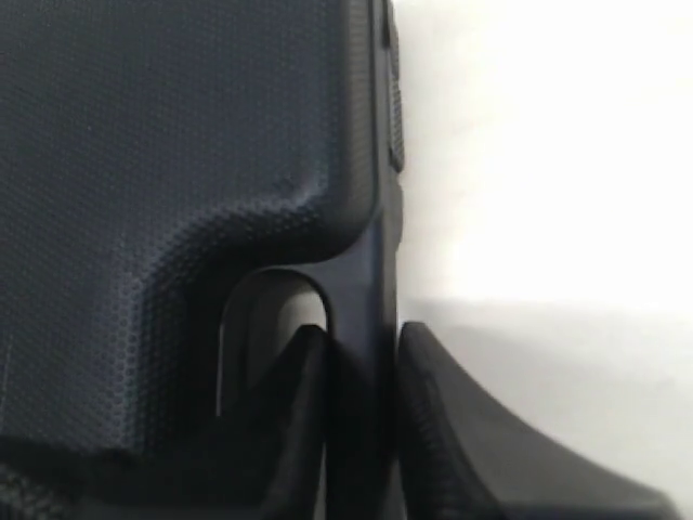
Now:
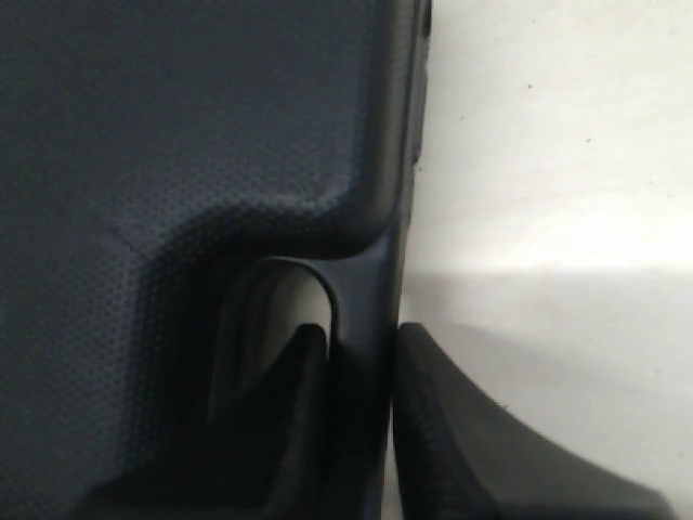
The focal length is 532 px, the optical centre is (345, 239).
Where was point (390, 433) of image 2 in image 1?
moved
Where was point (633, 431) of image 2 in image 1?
[637, 318]
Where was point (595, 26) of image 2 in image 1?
out of view
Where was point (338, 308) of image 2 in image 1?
moved
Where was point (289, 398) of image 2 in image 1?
on the gripper
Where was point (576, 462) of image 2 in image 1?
on the gripper
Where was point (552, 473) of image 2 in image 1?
on the gripper
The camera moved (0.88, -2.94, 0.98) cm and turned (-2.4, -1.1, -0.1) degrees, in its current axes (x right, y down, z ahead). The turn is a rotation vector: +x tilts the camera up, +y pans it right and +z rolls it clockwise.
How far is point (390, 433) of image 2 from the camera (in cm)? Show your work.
Match in image 1: it moved, so can't triangulate
Estimated depth ≈ 11.5 cm
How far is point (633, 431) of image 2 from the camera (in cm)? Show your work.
Match in image 1: (637, 318)
Lens distortion: small
Corrected for the turn = (637, 318) rotated by (2.4, 1.1, 0.1) degrees = (649, 297)
Disparity in y = 297 - 431 = -134 px
Pixels from centre = 297 - 239 = 58 px
Depth = (focal length * move down - pixels from centre * move ahead) / disparity = (532 * (-2.94) - 58 * 0.98) / (-134) = (-1564.08 - 56.84) / (-134) = -1620.92 / (-134) = 12.1 cm
